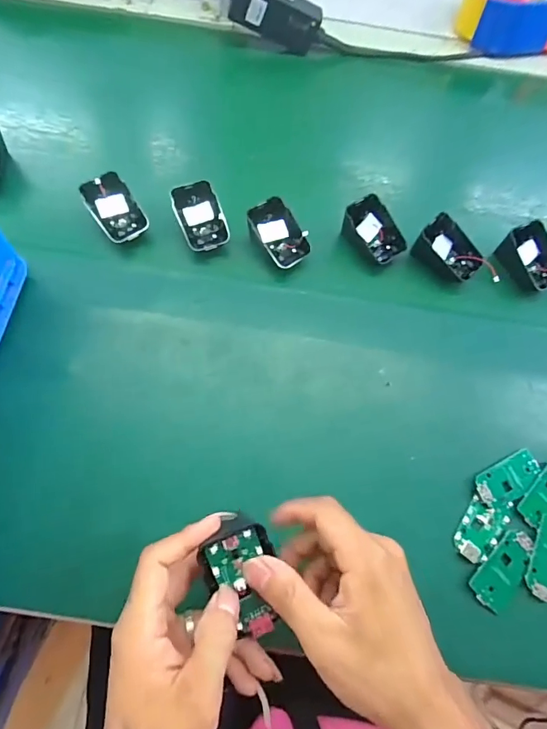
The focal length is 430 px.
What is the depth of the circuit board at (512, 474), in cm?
36.6
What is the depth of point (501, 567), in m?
0.338
